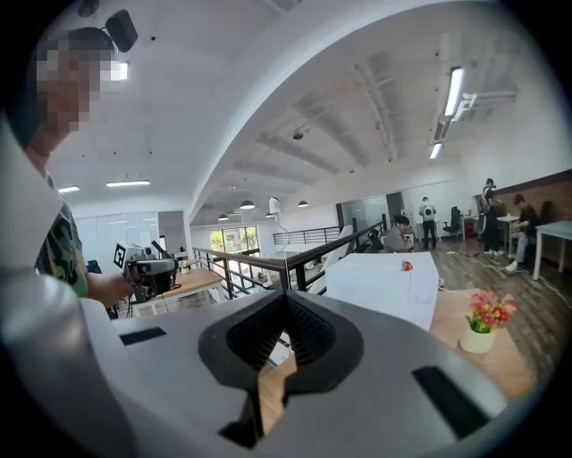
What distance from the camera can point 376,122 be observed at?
2530 mm

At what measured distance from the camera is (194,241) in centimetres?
594.8

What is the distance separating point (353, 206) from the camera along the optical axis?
6575 mm

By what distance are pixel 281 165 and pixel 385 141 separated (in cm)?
362.1

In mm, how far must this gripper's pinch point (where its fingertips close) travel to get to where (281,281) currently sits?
827

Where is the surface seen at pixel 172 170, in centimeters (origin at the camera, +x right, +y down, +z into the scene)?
(-367.1, -176.0, 338.7)

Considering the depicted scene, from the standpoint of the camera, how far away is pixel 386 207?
18.839ft

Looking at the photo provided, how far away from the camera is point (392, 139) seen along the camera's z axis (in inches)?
114.09

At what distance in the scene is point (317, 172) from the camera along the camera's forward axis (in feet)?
18.953

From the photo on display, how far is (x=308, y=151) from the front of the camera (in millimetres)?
4198

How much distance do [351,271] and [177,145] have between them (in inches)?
163.61

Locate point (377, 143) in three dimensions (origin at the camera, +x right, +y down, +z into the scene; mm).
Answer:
(2900, -2618, 3454)

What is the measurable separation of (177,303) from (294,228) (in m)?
6.540

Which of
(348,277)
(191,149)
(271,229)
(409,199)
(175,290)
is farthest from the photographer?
(271,229)

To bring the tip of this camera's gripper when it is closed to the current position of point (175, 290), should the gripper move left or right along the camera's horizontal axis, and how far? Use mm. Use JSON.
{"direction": "left", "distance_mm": 1106}

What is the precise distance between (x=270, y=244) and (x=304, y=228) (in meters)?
2.131

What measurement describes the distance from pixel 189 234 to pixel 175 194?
1.443 metres

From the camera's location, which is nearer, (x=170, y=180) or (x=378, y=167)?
(x=170, y=180)

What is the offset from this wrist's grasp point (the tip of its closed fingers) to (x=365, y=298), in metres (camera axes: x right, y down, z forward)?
(0.326, 0.244, 0.355)

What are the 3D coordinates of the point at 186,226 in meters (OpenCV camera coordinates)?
(-3.426, 0.055, 3.959)

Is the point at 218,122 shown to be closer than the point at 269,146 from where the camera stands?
Yes

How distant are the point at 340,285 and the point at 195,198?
3.771 meters

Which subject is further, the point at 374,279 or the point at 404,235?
the point at 404,235

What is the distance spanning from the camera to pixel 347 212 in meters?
6.754

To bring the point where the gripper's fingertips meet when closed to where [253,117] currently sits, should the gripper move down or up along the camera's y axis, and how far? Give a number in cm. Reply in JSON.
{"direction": "up", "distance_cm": 92.5}

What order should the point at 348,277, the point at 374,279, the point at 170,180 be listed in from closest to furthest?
the point at 374,279 < the point at 348,277 < the point at 170,180

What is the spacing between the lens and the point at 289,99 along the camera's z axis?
769 millimetres
